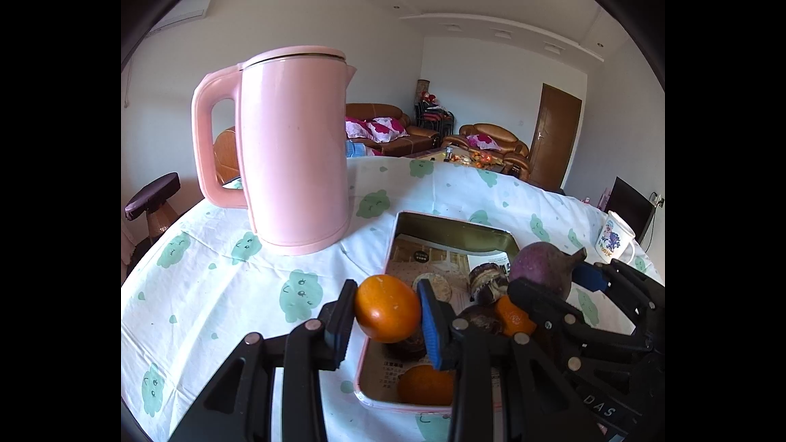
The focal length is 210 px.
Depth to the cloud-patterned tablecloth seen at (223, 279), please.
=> 18.1cm
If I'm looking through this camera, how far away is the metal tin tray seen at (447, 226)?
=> 24.5cm
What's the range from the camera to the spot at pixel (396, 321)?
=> 9.1cm
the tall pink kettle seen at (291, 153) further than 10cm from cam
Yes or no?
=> yes
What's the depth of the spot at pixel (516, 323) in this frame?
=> 13.7cm
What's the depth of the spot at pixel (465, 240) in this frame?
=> 25.2cm
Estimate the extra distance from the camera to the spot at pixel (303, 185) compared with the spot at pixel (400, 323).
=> 10.6cm
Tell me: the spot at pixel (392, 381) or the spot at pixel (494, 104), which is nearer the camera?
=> the spot at pixel (392, 381)
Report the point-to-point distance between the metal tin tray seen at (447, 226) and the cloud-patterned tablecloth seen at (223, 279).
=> 27.8cm
